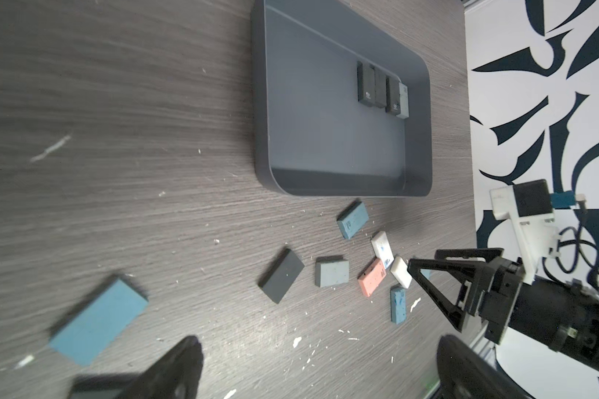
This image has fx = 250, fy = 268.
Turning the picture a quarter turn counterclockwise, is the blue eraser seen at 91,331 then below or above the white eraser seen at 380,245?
Below
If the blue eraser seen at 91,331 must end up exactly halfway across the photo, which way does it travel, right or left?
Right
